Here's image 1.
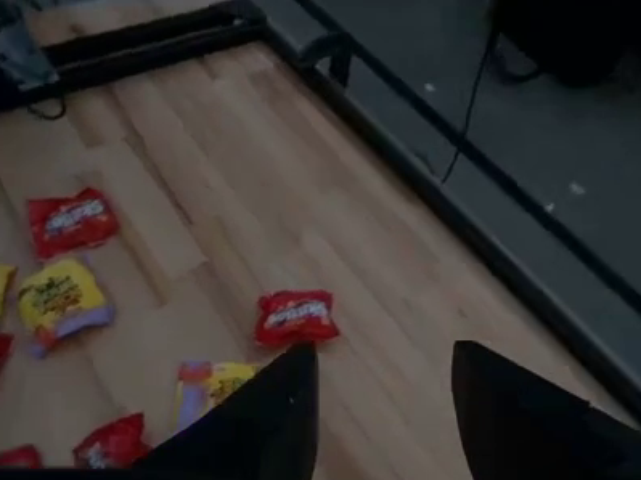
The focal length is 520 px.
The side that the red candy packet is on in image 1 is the left.
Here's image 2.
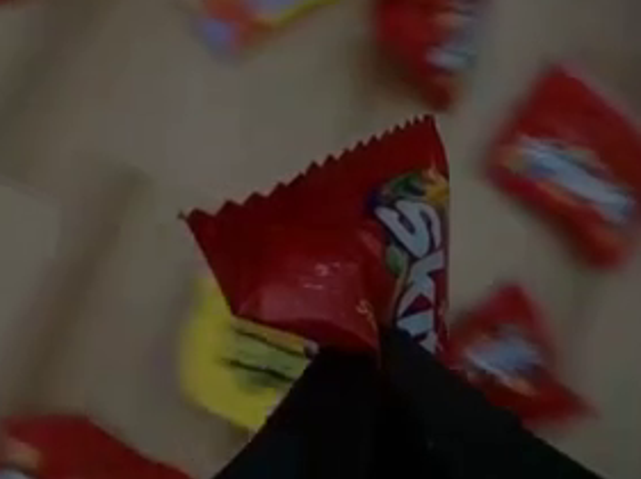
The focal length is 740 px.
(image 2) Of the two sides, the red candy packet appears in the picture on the right.
